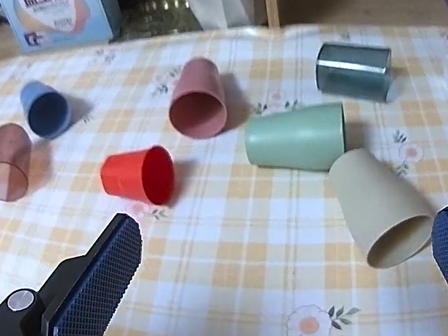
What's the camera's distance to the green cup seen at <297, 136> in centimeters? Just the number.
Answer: 40.4
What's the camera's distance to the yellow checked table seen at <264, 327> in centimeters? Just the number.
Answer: 31.0
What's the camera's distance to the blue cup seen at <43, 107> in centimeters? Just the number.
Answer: 51.8
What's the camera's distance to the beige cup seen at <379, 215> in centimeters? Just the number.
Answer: 31.5
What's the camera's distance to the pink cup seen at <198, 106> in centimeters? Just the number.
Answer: 51.6
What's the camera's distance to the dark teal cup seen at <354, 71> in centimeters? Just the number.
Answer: 48.8
